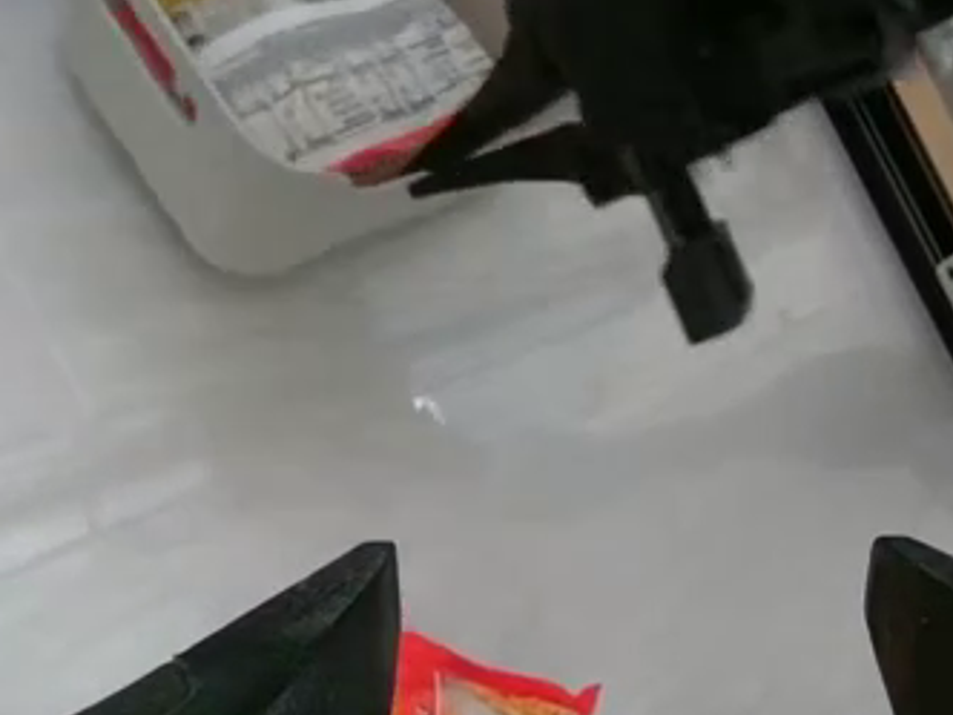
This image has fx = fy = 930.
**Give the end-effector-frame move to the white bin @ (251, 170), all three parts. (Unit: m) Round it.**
0.11 to the left / 0.03 up / 0.20 forward

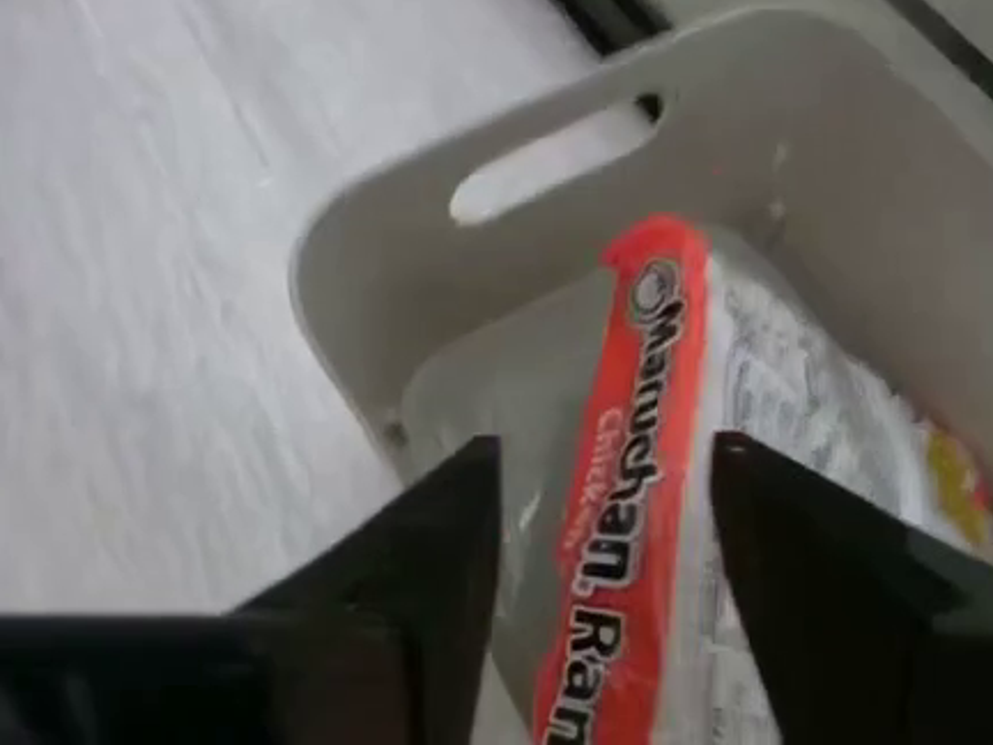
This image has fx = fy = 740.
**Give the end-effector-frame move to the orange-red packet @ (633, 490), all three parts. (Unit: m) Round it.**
0.01 to the right / 0.01 down / 0.01 forward

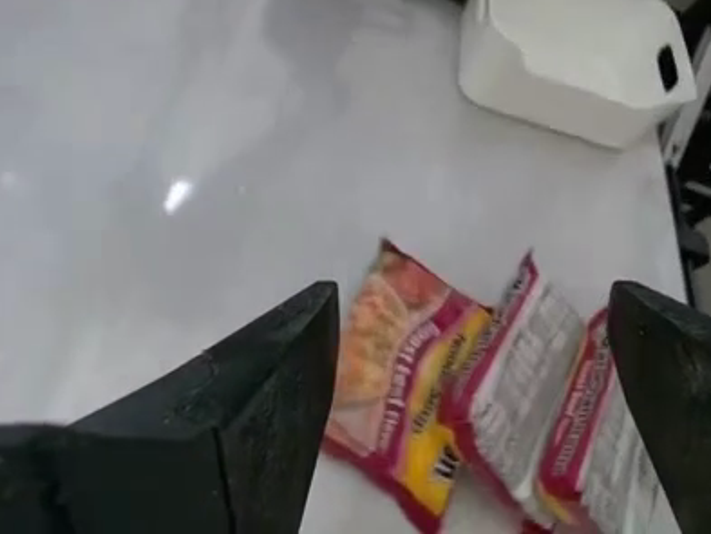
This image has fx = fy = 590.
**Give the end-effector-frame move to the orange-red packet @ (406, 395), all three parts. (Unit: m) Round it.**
0.02 to the left / 0.15 down / 0.17 forward

